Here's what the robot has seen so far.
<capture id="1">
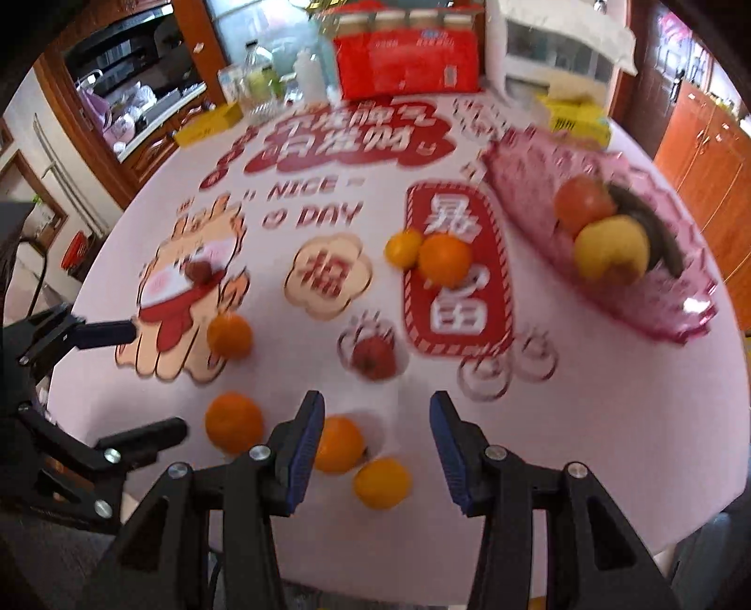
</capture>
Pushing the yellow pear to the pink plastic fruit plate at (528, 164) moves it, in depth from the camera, farther
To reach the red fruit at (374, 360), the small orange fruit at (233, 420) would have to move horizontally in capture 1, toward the right.
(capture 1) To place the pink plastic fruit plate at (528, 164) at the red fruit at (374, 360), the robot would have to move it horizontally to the left in the image.
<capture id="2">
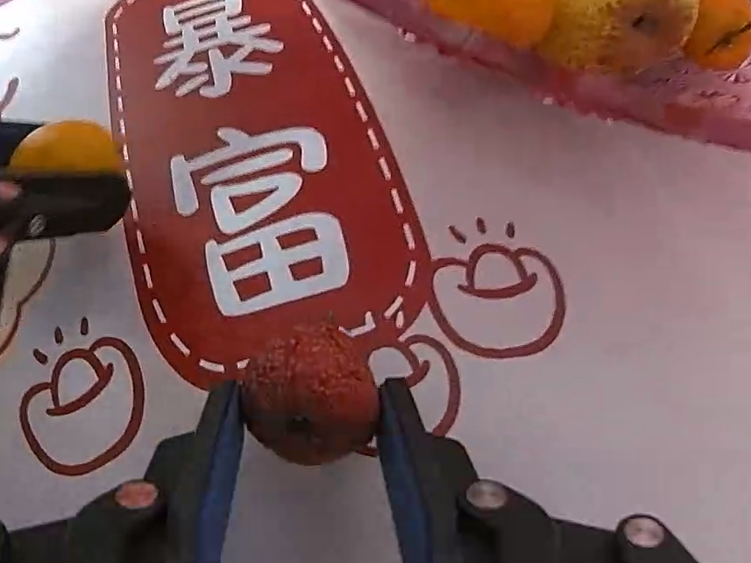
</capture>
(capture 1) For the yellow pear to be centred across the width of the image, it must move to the left.
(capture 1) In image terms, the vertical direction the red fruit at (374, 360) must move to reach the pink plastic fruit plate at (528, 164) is up.
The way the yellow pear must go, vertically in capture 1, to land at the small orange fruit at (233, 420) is down.
